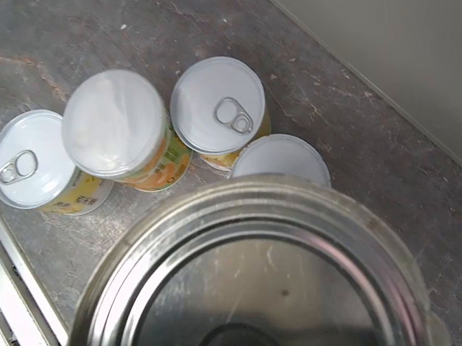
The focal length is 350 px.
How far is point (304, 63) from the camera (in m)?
0.34
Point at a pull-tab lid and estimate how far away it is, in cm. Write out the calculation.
Pixel: (31, 166)
Edge pixels: (16, 117), (41, 205)
Size in the image = sqrt((41 - 16)^2 + (205 - 117)^2) = 91 px
Actual size: about 7.4 cm
Depth = focal length * actual size / size in the image = 350 * 7.4 / 91 = 28.5 cm
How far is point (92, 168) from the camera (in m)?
0.25
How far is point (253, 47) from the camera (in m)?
0.35
